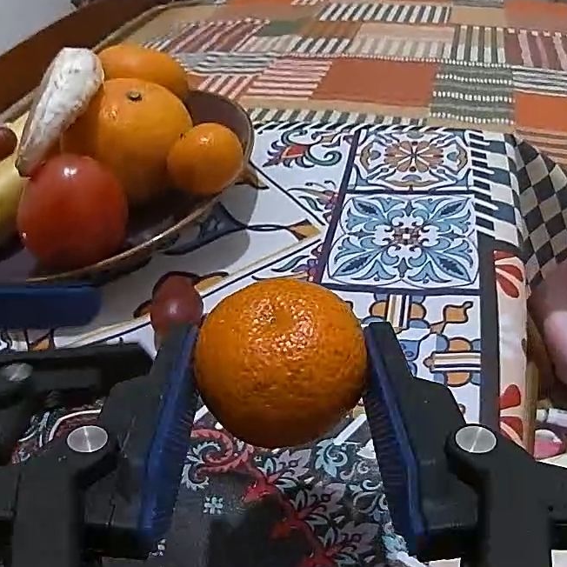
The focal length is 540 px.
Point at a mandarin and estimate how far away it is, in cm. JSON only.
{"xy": [281, 361], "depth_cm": 10.0}
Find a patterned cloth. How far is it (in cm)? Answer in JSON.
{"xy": [403, 231], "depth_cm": 23.8}
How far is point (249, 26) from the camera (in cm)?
113.1
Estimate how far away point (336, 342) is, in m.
0.10
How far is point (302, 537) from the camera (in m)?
0.13
